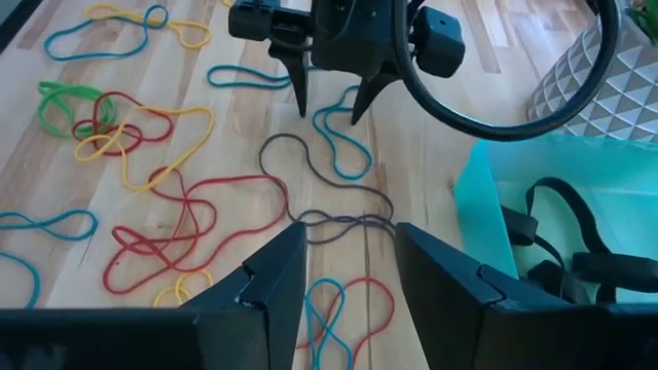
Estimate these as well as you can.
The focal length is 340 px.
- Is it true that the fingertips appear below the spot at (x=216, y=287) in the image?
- No
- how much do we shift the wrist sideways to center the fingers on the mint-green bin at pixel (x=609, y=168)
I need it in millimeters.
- Right 247 mm
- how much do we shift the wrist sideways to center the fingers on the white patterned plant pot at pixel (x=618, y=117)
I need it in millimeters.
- Right 232 mm
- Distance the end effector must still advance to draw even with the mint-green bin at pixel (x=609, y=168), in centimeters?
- 19.4 cm
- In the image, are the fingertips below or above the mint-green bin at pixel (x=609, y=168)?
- Below
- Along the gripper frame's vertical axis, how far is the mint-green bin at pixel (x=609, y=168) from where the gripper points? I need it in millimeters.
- Down 38 mm
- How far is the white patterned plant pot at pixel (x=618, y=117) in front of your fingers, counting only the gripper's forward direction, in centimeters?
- 18.3 cm
